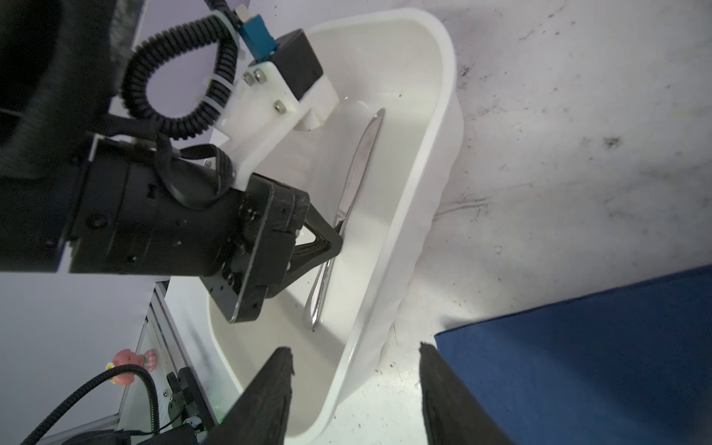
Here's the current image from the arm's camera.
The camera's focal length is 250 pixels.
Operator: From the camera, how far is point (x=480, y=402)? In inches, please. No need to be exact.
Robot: Somewhere near 5 inches.
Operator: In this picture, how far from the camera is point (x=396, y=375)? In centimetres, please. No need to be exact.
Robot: It's 17 centimetres away.
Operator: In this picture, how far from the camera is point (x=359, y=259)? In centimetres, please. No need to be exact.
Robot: The camera is 21 centimetres from point (x=359, y=259).
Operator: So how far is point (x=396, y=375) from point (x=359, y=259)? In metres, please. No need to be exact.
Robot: Just about 0.08 metres.
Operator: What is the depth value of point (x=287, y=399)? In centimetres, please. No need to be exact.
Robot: Approximately 9 centimetres.
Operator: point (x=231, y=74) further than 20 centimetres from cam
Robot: nope
